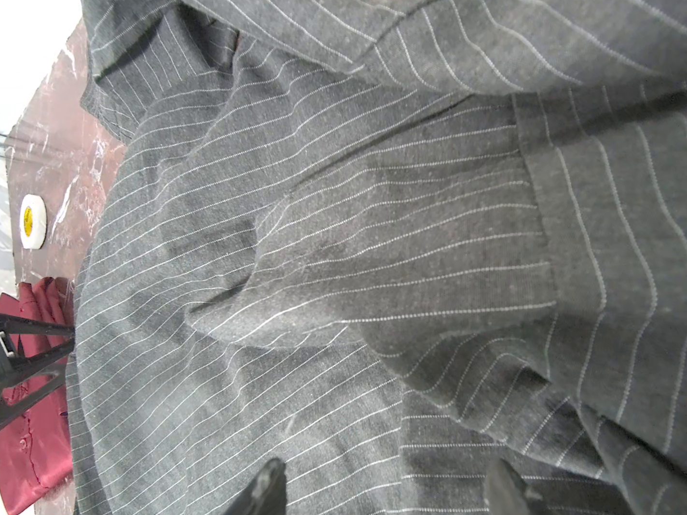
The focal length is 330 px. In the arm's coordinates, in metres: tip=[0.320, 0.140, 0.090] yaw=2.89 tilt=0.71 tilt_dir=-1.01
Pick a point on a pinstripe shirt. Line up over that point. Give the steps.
Pinstripe shirt: pixel (473, 228)
Where the gripper would land: (453, 404)
Offset right in the picture ~ 0.014 m
Offset up in the picture ~ 0.072 m
Picture right, in the arm's axes = (cos(yaw), sin(yaw)) = (cos(2.89), sin(2.89)) = (-0.969, 0.249)
Picture up, in the arm's axes = (-sin(yaw), cos(yaw)) = (-0.249, -0.969)
Move = offset right * picture right + offset up * picture up = 0.014 * (-0.969, 0.249) + 0.072 * (-0.249, -0.969) = (-0.031, -0.066) m
Goal = tip + move = (0.320, 0.140) + (-0.031, -0.066) = (0.289, 0.074) m
Length of the move = sqrt((-0.031)**2 + (-0.066)**2) = 0.073 m
Lined up before moving (within 0.02 m)? 0.073 >= 0.02, so no
